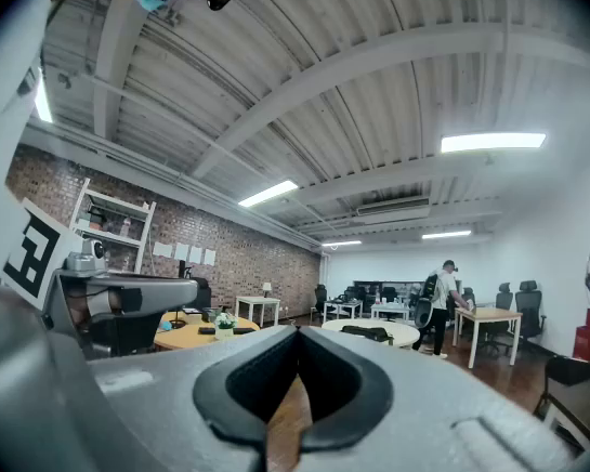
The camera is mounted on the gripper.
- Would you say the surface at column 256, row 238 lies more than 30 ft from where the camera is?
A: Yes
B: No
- B: No
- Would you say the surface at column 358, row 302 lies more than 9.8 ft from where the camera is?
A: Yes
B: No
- A: Yes
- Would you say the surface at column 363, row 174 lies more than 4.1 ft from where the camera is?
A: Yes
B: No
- A: Yes
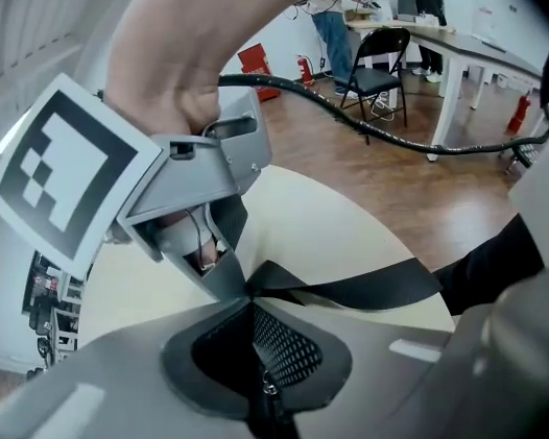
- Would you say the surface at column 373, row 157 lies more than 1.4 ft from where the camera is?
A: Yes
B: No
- A: Yes
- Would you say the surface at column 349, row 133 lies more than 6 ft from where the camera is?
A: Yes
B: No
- B: No
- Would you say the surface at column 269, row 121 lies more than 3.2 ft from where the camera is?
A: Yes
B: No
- A: Yes
